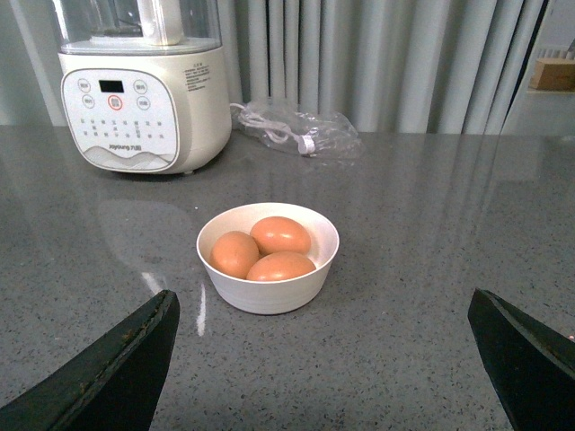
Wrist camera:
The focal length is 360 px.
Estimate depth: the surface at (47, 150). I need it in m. approximately 0.62m
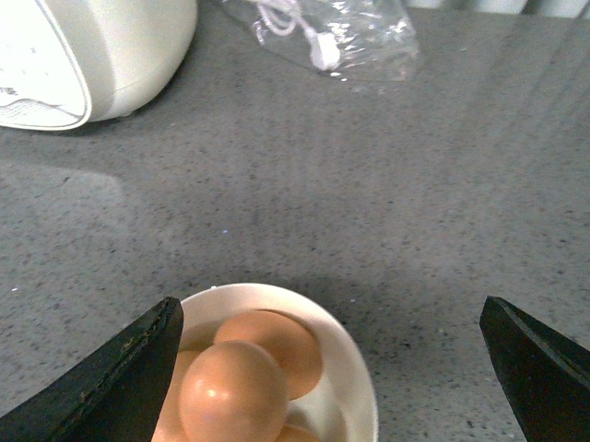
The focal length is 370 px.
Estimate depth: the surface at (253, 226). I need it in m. approximately 0.26m
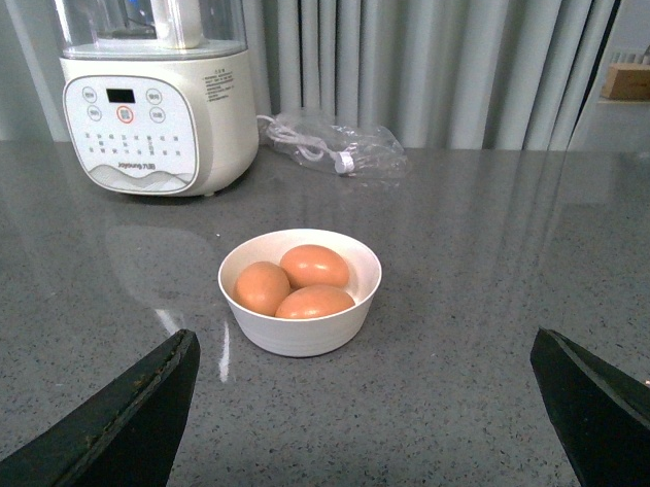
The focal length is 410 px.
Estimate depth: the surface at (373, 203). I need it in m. approximately 0.52m
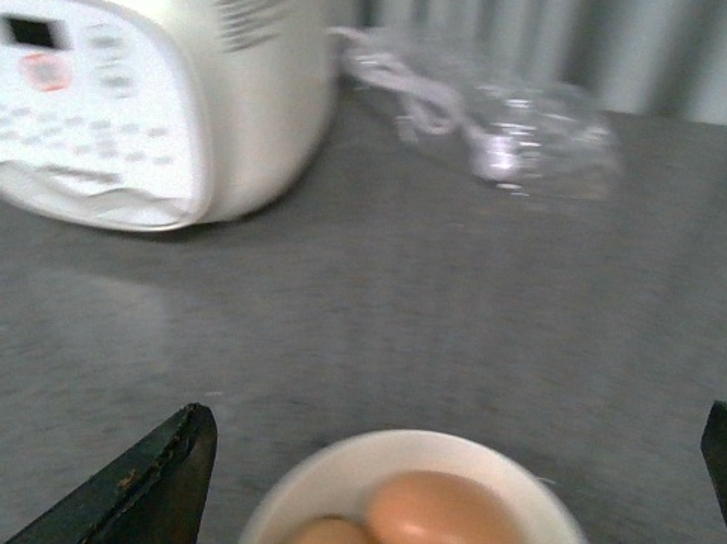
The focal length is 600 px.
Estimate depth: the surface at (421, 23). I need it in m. approximately 0.52m
